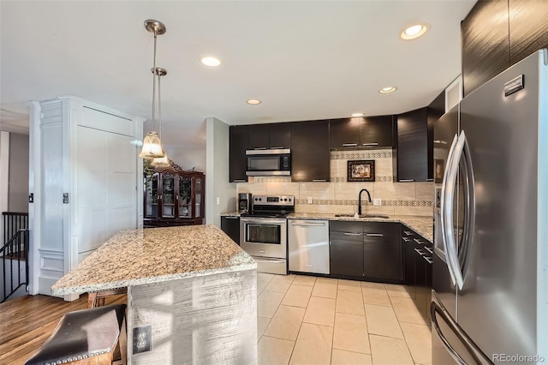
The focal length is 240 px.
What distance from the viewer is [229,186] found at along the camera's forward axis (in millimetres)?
4141

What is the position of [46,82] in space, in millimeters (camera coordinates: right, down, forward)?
(-2233, -980, 2348)

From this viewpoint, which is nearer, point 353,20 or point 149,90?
point 353,20

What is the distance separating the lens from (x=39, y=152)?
9.65ft

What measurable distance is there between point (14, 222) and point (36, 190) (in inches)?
90.6

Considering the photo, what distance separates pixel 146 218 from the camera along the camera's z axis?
5672 millimetres

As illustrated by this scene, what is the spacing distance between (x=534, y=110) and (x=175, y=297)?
1616 mm

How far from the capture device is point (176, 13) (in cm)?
137

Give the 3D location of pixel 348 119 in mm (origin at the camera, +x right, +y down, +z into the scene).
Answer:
(1128, -958, 3639)

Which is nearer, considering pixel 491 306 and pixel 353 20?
pixel 491 306

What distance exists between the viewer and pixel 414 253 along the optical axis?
8.43ft

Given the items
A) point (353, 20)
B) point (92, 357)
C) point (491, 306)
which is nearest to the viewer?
point (491, 306)

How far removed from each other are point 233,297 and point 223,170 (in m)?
2.75

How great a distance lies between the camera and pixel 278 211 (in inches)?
159

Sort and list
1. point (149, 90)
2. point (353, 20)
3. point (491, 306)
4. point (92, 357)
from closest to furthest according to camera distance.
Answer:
point (491, 306), point (92, 357), point (353, 20), point (149, 90)

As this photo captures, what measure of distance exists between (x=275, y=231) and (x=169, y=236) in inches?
74.6

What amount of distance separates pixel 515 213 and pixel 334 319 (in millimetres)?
2082

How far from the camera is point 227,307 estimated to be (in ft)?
4.45

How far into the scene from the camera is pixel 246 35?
1582mm

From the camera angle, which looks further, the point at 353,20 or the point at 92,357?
the point at 353,20

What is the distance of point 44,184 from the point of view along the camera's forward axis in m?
2.92

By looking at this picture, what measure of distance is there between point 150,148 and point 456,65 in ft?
8.37

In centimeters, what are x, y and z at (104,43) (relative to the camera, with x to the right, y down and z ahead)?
(-118, -97, 167)
